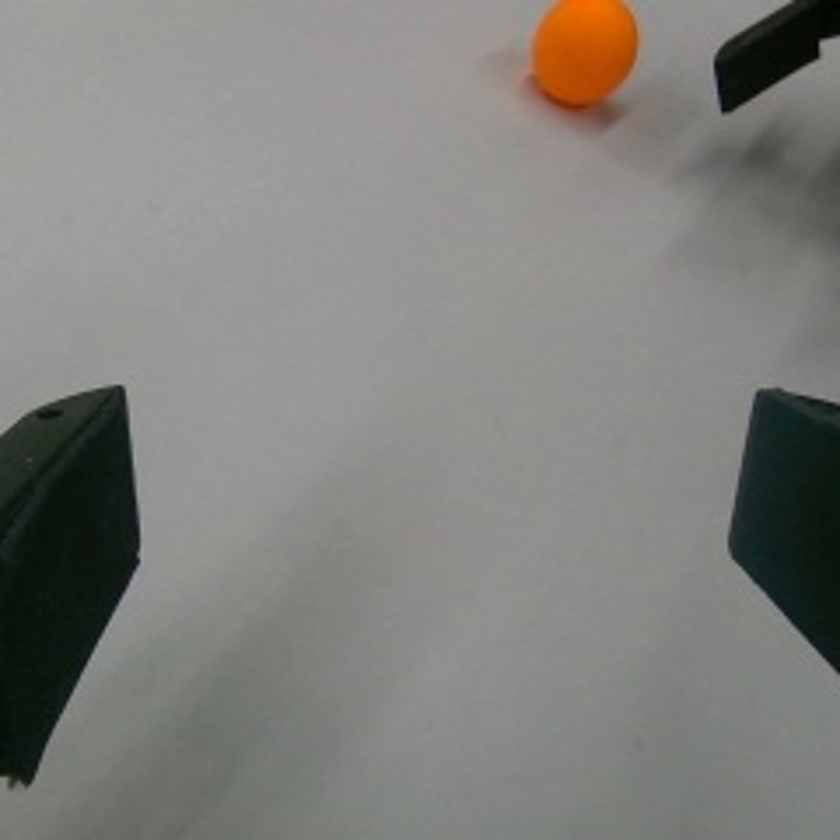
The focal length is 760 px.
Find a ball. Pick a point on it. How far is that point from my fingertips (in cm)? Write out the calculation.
Where the fingertips would meet: pixel (426, 463), depth ≈ 11.2 cm
Ball: pixel (582, 50), depth ≈ 28.1 cm
Ahead = object depth - fingertip depth = 28.1 - 11.2 = 16.9 cm
Right of the fingertips ≈ 7.5 cm
Down from the fingertips ≈ -14.4 cm
Distance = √(ahead² + right² + down²) = √(16.9² + 7.5² + (-14.4)²) = 23.4 cm
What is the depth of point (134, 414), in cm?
18.0
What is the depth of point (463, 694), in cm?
15.7
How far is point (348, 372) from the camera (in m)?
0.201
